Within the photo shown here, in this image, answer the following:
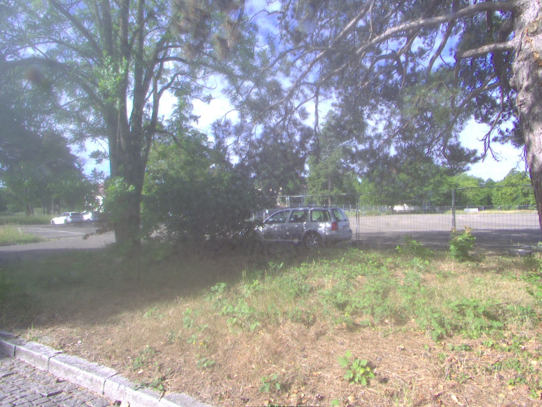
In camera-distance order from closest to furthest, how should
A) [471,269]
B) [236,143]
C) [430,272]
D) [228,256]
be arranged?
[430,272]
[471,269]
[236,143]
[228,256]

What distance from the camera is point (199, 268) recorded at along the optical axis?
25.6 ft

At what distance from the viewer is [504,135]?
10.8 m

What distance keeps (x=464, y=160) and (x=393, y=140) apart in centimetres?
248

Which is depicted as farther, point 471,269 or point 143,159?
point 143,159

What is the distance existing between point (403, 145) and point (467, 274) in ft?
24.5

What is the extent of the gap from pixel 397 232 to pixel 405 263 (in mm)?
12989

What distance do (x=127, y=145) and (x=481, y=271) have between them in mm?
7701

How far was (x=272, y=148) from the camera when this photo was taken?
8.58 metres

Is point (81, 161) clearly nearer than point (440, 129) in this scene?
Yes

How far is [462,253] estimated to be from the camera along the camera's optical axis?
7255 mm

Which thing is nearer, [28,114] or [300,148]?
[28,114]

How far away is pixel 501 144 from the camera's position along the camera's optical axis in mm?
11194

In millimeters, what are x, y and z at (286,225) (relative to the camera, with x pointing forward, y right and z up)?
(11770, 563, -762)

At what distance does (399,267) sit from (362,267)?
83cm

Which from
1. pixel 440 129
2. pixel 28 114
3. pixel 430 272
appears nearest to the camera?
pixel 28 114

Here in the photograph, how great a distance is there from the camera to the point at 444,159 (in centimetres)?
1155

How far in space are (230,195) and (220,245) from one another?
52.8 inches

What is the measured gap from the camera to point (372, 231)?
778 inches

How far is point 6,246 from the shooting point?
15147mm

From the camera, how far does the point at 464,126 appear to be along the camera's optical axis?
8.97m

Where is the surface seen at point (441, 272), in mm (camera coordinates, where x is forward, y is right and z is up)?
(6181, 3244, -1262)

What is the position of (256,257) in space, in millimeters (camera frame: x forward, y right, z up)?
(8581, -366, -1351)
